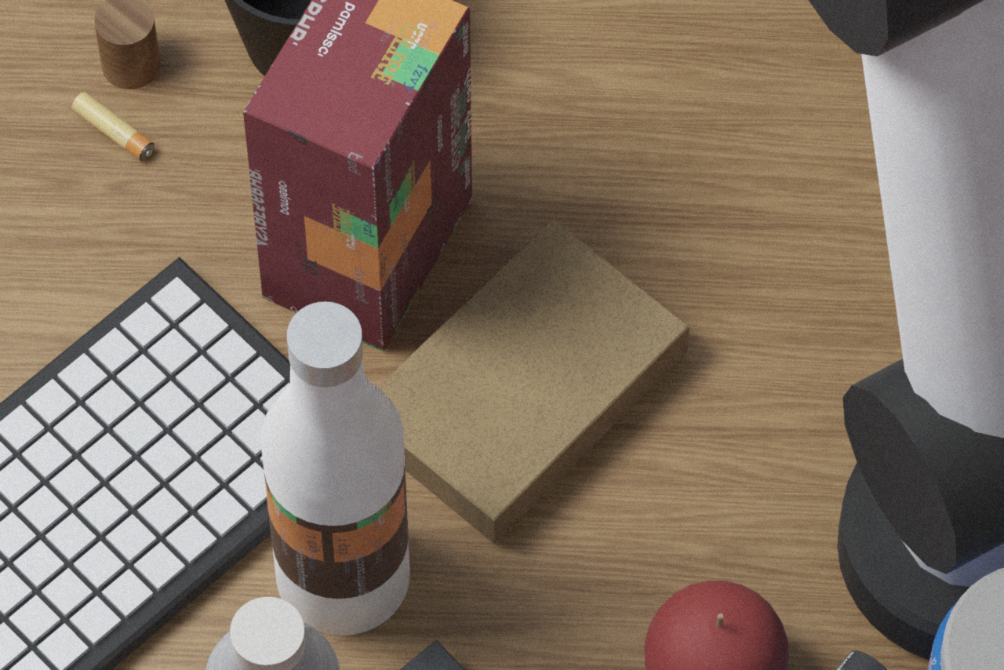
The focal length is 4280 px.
**Question:** How far does the camera sit from the bottle at column 336, row 480?
(1) 0.9 meters
(2) 3.4 meters
(3) 1.8 meters
(4) 6.3 meters
**Answer:** 3

**Question:** I'd like to know the distance between the cylinder at column 127, row 42 and the bottle at column 336, row 480.
(1) 0.3 meters
(2) 0.1 meters
(3) 0.2 meters
**Answer:** 1

**Question:** How far back from the lens is the spot at pixel column 595, row 644?
(1) 1.3 meters
(2) 2.8 meters
(3) 1.9 meters
(4) 0.9 meters
**Answer:** 3

**Question:** the spot at pixel column 429, row 629 further than 4 meters from cam
(1) Yes
(2) No
**Answer:** 2

**Question:** In this picture, how far from the camera is the cylinder at column 127, row 42?
(1) 0.3 meters
(2) 0.5 meters
(3) 1.0 meters
(4) 2.0 meters
**Answer:** 4

